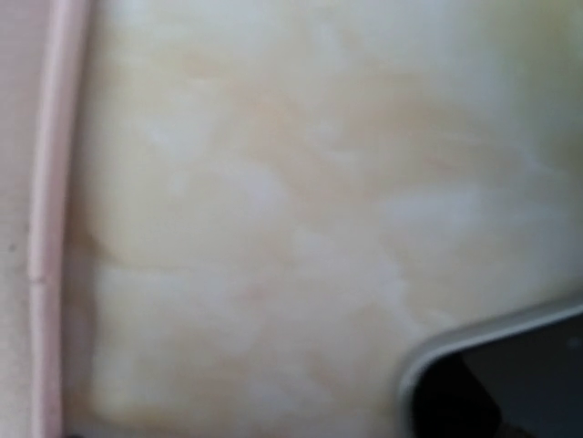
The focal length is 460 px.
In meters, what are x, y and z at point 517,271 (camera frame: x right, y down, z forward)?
(0.055, 0.012, 0.103)

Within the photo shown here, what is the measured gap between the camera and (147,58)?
0.09 metres

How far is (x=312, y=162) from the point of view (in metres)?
0.10

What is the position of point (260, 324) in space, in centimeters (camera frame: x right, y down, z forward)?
(-0.6, 2.2, 9.8)

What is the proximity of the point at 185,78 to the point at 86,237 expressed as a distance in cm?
3.9

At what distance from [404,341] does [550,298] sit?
3.9cm

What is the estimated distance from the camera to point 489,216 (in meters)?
0.10

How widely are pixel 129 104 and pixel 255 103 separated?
2.6 cm

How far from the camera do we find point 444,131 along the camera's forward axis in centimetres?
9.9

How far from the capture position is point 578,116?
0.336ft

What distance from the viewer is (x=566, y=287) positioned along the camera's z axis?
0.10m

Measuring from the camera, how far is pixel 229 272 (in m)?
0.10

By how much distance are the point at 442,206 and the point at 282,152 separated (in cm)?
3.7

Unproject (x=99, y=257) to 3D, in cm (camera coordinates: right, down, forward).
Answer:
(-3.9, 0.8, 9.4)

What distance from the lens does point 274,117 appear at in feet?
0.31

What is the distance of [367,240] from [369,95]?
0.03 metres

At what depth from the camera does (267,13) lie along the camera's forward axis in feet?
0.31

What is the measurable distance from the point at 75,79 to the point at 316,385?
0.08 metres
